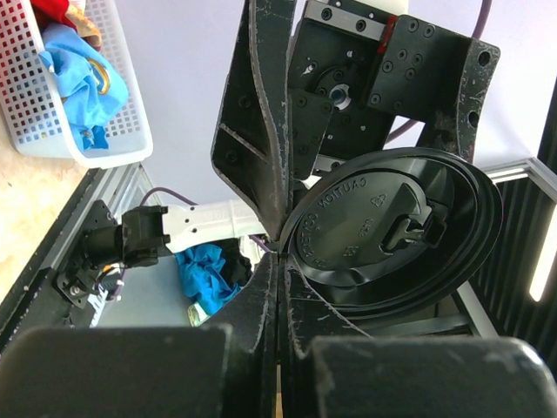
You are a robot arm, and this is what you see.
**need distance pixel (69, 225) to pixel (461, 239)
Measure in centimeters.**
Around 58.6cm, point to point.

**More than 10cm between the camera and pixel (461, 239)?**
Yes.

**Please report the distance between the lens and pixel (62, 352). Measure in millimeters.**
The camera is 32mm from pixel (62, 352).

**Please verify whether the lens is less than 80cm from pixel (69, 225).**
Yes.

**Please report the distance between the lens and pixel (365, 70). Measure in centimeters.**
About 21.8cm from the camera.

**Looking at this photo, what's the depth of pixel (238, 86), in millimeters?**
Roughly 190mm.

